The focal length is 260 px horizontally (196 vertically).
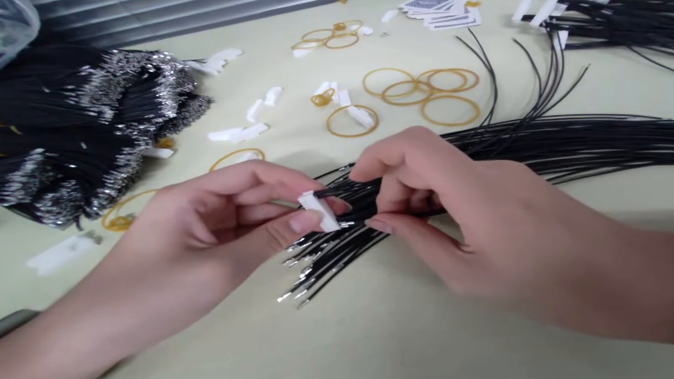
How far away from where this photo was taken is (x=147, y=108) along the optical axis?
0.244 metres

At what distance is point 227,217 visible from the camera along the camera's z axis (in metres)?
0.150

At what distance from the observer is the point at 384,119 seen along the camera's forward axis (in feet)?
0.650

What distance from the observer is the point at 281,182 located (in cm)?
13.2

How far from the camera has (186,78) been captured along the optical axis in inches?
11.29

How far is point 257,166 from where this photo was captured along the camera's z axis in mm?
130

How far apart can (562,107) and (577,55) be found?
83mm

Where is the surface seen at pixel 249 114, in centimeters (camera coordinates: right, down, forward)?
(-7.7, -9.0, 23.4)

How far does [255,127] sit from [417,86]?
5.83 inches

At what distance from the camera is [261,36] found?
0.343 metres

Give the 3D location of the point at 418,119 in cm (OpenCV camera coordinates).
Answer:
(6.3, -7.2, 18.9)

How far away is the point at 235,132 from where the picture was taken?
22.5 cm

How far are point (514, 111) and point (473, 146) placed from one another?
0.058 meters

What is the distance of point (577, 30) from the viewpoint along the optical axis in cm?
18.1

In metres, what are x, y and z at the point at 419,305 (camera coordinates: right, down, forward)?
(0.039, 0.071, 0.128)

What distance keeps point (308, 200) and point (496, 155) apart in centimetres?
11.5
